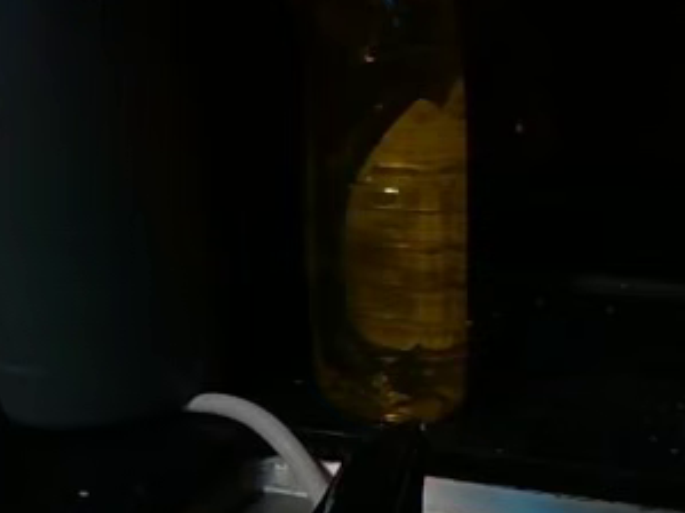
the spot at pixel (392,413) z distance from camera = 45.9 cm.
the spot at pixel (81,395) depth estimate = 45.0 cm.
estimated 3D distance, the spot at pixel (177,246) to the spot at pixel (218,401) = 7.7 cm.
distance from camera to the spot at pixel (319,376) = 48.3 cm.
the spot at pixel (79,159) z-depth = 41.7 cm.
